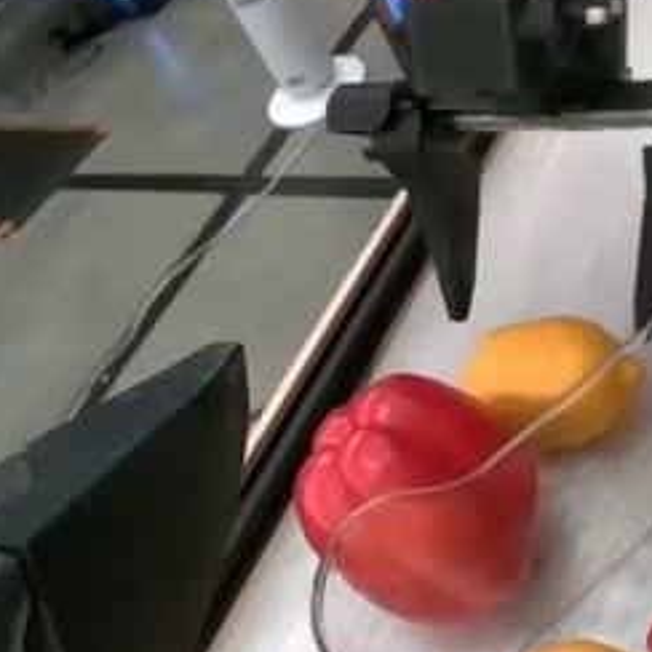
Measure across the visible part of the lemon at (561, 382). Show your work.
Real size ≈ 6.2 cm
Edge pixels: (497, 328), (616, 427)
Size in pixels = sqrt((616 - 497)^2 + (427 - 328)^2) = 155 px
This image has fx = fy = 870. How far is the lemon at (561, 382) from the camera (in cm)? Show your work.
Depth = focal length * real size / size in pixels = 870 * 6.2 / 155 = 34.8 cm
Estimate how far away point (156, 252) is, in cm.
219.2
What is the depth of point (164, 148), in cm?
257.8
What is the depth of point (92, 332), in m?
2.045
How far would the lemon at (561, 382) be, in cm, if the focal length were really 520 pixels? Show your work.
Depth = focal length * real size / size in pixels = 520 * 6.2 / 155 = 20.8 cm
